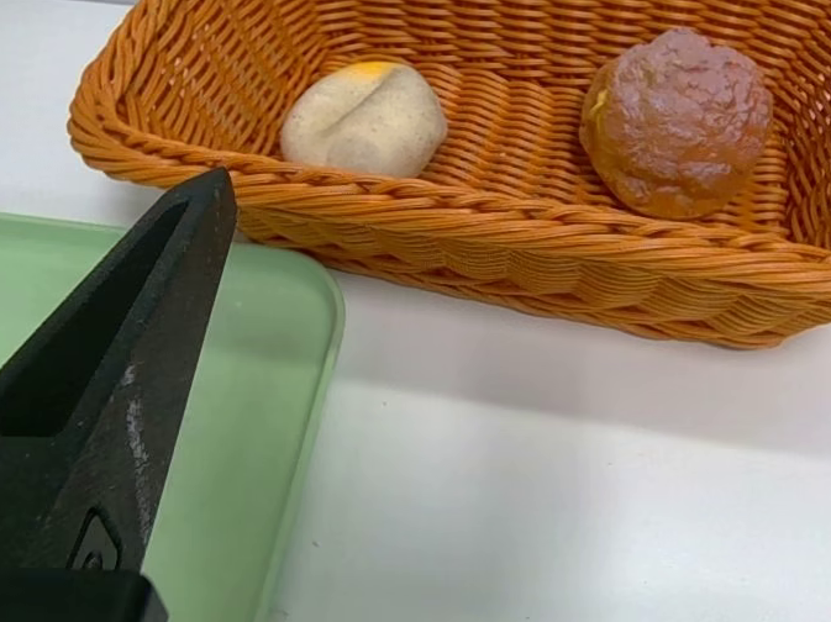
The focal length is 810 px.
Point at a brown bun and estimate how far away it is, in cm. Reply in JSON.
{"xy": [677, 106], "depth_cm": 30.1}
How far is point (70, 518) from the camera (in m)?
0.072
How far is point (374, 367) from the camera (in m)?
0.310
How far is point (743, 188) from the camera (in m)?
0.346
